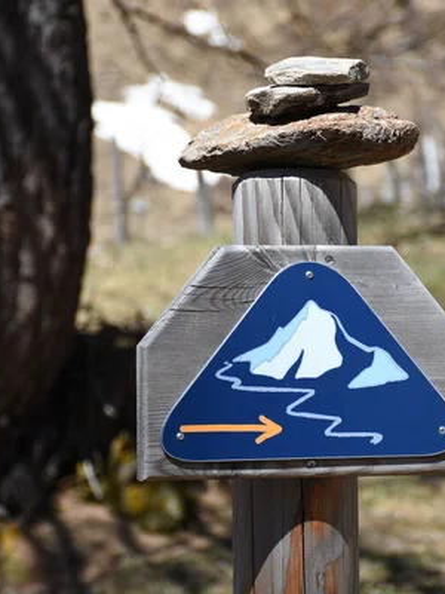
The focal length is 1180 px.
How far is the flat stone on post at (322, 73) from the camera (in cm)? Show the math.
Opposite edges: (264, 71), (369, 71)
Real size ≈ 23.2 cm
Apparent size = 369 − 264 = 105 px
Distance = focal length × real size ÷ apparent size = 1180 × 23.2 ÷ 105 = 260.7 cm
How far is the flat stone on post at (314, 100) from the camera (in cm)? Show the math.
Opposite edges: (245, 97), (367, 94)
Real size ≈ 27.2 cm
Apparent size = √((367 − 245)² + (97 − 94)²) = 122 px
Distance = focal length × real size ÷ apparent size = 1180 × 27.2 ÷ 122 = 263.1 cm
